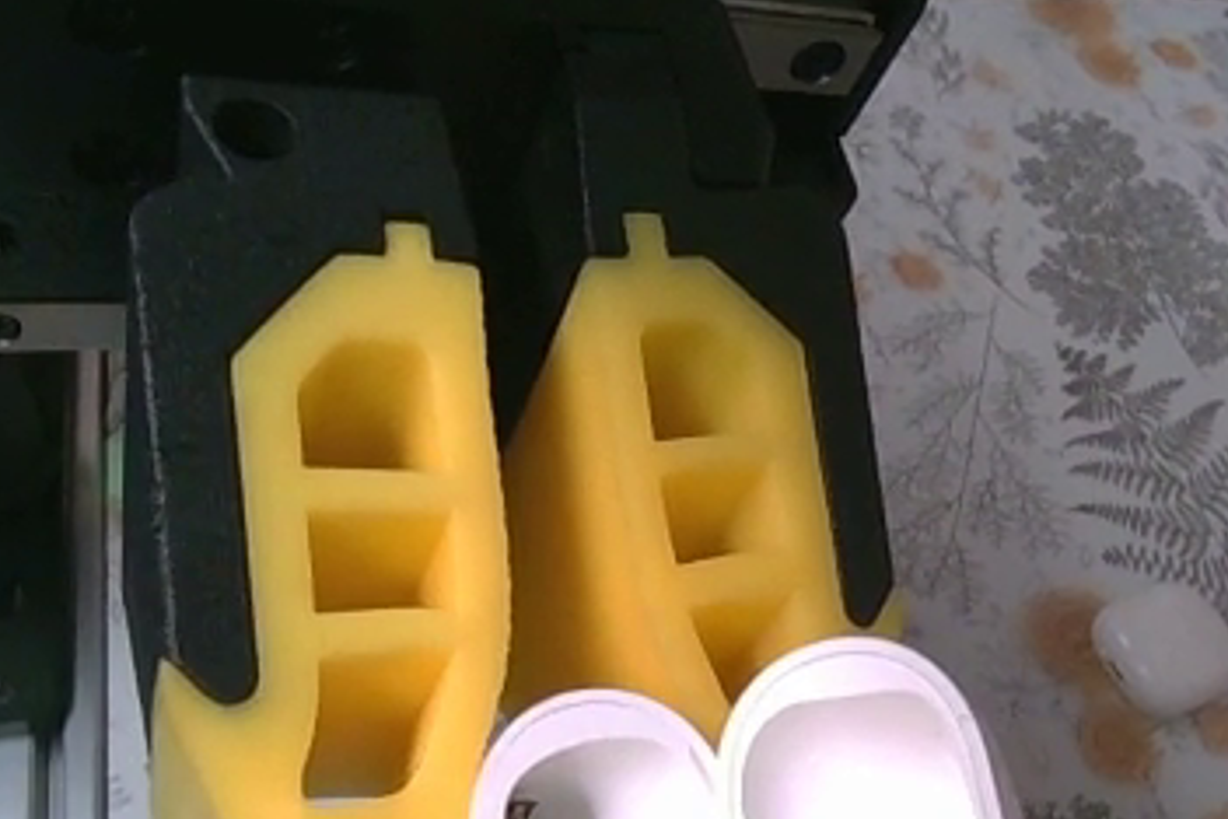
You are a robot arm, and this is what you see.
> To move the small stubby white plastic earbud at (1170, 649) to the centre of the picture, should it be slid right or left?
A. right
B. left
B. left
> As a diptych made by cutting this image in two, which panel omits the small stubby white plastic earbud at (1170, 649), left or right?
A. left
B. right
A. left
